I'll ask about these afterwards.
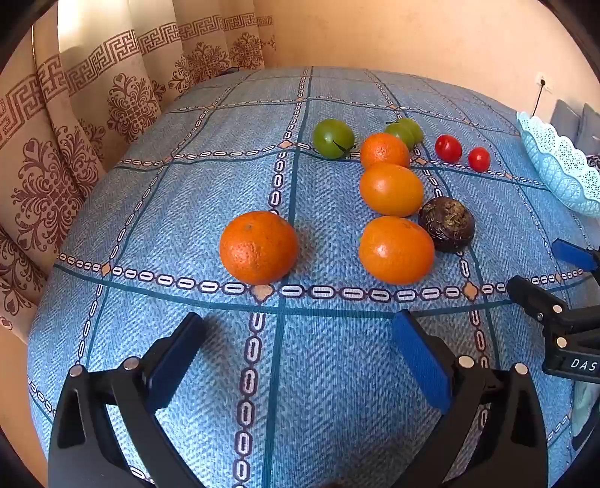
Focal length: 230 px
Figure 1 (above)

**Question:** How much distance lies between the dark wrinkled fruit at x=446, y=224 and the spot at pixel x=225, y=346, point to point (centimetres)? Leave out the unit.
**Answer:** 14.3

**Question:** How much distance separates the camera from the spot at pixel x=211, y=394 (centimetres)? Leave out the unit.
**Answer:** 8.9

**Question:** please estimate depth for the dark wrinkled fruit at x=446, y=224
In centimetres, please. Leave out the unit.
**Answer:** 11.9

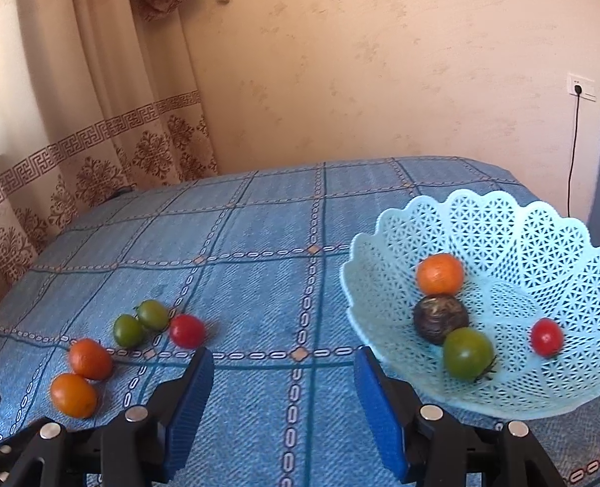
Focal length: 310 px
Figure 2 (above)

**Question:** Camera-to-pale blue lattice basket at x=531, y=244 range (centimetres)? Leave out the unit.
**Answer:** 21.8

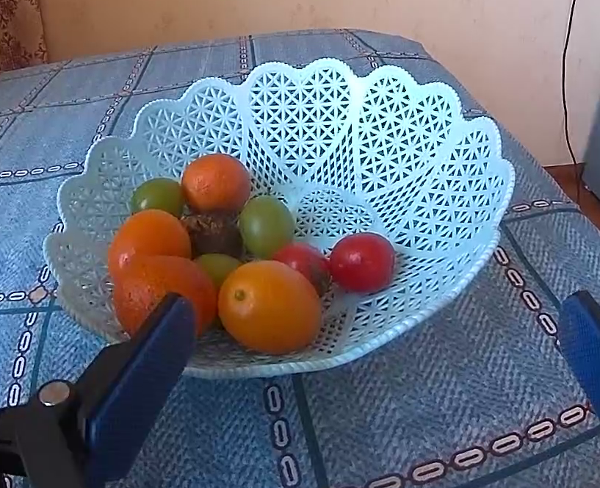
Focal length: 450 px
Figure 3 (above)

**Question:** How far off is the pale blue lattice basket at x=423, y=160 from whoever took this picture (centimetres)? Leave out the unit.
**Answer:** 23.8

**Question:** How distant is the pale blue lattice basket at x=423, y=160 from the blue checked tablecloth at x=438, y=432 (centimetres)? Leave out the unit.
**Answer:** 14.6

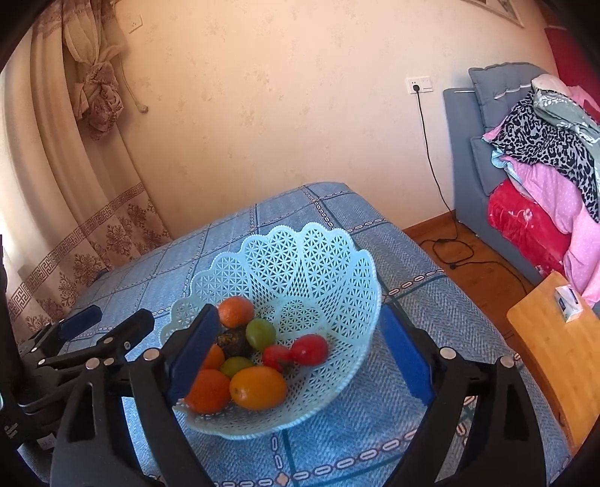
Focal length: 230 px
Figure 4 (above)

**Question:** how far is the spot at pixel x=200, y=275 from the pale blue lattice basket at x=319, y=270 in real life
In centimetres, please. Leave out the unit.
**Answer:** 14.1

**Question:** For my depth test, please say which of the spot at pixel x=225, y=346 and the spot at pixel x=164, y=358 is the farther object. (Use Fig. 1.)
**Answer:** spot at pixel x=225, y=346

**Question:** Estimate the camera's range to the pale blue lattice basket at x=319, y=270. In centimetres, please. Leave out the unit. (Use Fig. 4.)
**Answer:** 23.6

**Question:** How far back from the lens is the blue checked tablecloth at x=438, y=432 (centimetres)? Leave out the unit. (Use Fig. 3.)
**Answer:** 15.2

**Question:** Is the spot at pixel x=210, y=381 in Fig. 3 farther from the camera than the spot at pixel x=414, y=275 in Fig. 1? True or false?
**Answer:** true

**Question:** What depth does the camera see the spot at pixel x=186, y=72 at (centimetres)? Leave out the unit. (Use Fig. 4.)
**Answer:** 76.1

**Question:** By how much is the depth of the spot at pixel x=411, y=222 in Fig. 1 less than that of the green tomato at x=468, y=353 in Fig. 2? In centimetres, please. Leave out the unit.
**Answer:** 3.7

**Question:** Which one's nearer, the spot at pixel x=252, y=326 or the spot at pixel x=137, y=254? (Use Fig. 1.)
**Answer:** spot at pixel x=252, y=326

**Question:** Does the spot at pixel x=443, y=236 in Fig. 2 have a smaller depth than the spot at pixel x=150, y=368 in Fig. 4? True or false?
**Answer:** false

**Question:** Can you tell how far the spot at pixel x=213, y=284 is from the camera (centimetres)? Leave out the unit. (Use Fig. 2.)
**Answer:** 29.4

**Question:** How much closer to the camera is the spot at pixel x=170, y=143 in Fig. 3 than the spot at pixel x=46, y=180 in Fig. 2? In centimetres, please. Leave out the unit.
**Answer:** 18.3

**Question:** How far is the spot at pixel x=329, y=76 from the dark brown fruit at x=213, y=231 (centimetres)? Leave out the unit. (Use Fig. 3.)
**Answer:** 12.8

